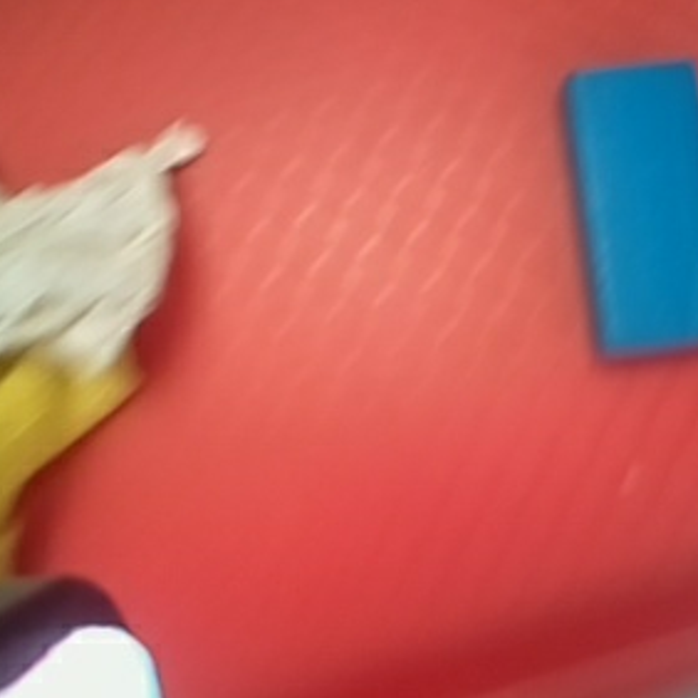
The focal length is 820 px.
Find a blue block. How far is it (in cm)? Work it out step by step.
Position in the image: (637, 117)
Edge pixels: (631, 67), (671, 349)
Size in pixels = √((671 − 631)² + (349 − 67)²) = 285 px
True size ≈ 6.7 cm
Distance = focal length × true size / size in pixels = 820 × 6.7 / 285 = 19.3 cm
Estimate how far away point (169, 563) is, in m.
0.19
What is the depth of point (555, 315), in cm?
19.4
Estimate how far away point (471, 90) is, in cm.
20.1
